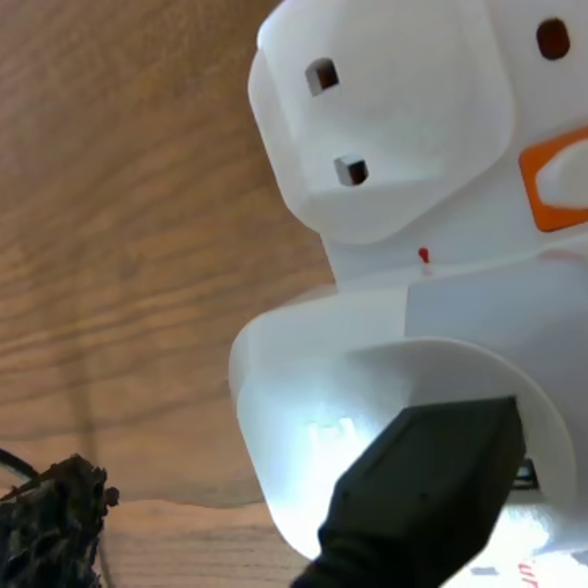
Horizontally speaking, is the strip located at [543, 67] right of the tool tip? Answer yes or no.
Yes.
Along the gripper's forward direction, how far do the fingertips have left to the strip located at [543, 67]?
0.026 m.
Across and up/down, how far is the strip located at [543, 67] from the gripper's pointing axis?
Right: 0.034 m, up: 0.069 m.
